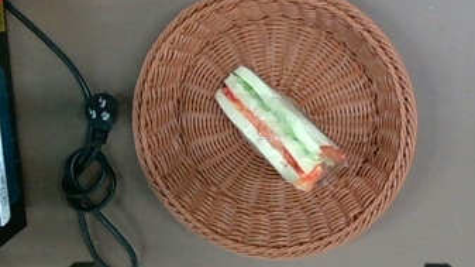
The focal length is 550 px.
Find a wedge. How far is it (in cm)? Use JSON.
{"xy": [279, 127], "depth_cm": 51.3}
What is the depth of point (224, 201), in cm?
61.5
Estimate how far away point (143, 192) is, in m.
0.639
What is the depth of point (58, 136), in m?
0.628
